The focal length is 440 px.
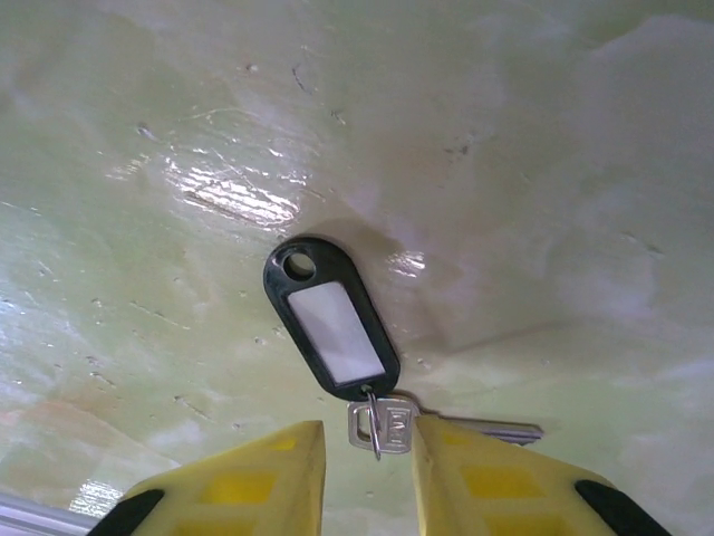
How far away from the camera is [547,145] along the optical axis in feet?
0.258

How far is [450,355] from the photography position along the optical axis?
108 mm

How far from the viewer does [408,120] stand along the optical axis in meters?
0.079

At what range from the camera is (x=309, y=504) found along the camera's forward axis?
0.073 m

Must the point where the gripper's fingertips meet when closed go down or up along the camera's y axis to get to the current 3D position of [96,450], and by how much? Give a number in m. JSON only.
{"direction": "down", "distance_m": 0.027}

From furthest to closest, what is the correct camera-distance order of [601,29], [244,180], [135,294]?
[135,294], [244,180], [601,29]

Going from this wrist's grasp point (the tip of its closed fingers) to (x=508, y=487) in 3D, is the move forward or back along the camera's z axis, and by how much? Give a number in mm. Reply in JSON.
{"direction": "back", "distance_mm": 21}

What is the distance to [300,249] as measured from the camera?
9.5 cm

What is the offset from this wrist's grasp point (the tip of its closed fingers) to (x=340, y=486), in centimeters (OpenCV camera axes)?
(-0.8, 3.6, 5.2)

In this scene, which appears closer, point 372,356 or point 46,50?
point 46,50

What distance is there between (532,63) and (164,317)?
102 mm

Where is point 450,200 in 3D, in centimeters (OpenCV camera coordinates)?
(1.8, -1.4, 8.7)

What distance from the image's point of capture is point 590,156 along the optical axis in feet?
0.259

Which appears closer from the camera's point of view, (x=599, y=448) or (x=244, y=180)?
(x=244, y=180)

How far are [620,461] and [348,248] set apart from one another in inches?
3.94

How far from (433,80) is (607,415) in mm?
96

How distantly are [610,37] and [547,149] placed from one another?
0.019 meters

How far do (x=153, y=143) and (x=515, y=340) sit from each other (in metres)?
0.091

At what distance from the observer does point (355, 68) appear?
0.249 feet

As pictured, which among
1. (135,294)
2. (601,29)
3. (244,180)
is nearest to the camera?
(601,29)

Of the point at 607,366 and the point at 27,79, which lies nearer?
the point at 27,79

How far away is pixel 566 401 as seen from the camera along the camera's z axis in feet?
0.367

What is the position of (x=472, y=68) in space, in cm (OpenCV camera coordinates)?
(1.9, -3.4, 7.4)

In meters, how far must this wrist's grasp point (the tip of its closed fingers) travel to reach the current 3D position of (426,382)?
0.027

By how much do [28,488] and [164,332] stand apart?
0.120 metres

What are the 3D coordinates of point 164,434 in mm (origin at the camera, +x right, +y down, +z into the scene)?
(-64, 54, 141)

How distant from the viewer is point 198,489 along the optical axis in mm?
65
